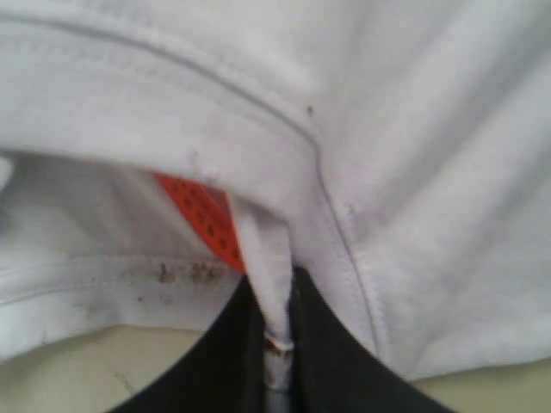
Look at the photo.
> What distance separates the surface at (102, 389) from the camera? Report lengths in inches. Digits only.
5.5
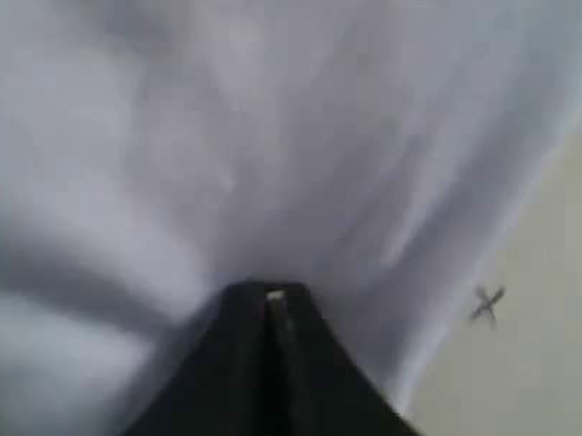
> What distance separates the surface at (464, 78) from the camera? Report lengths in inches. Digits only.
4.8
